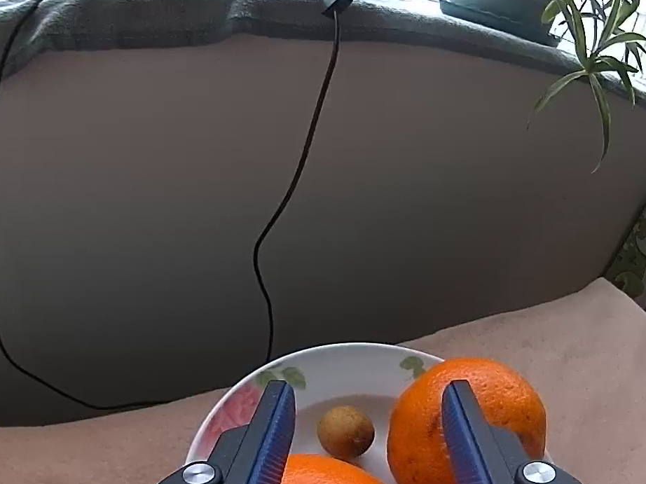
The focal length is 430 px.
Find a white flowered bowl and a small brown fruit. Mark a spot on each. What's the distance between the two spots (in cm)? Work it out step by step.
White flowered bowl: at (359, 366), depth ≈ 22.7 cm
Small brown fruit: at (343, 426), depth ≈ 19.7 cm
Gap across the image ≈ 2.5 cm
Depth gap = 22.7 − 19.7 = 3.0 cm
Distance = √(gap across the image² + depth gap²) = √(2.5² + 3.0²) = 3.9 cm
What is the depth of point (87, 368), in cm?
32.5
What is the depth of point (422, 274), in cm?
47.4
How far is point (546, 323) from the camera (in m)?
0.33
